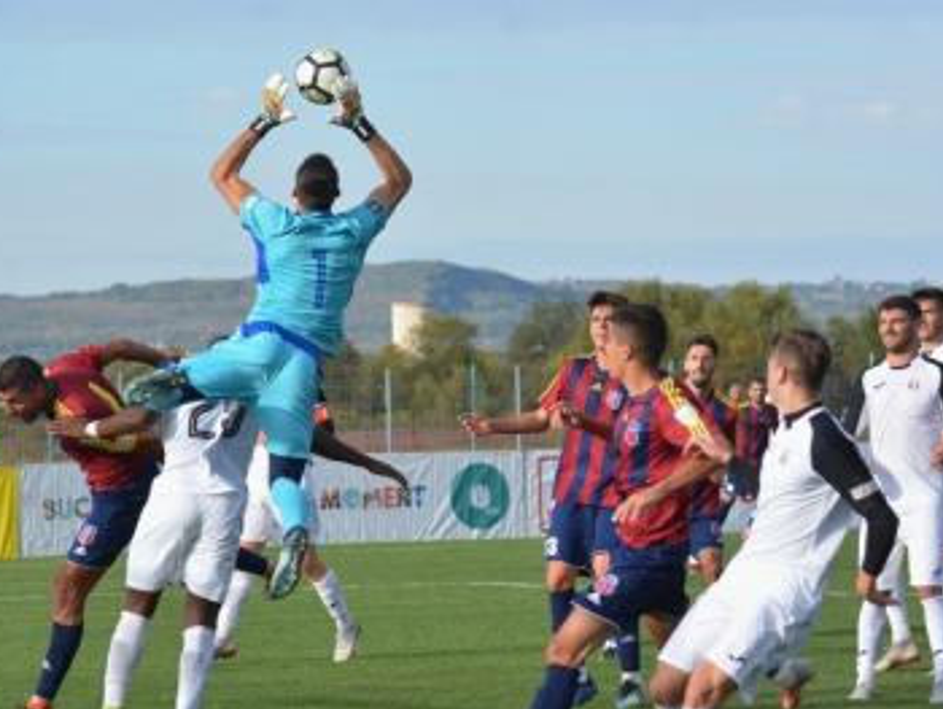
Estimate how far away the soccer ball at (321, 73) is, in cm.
1314.1
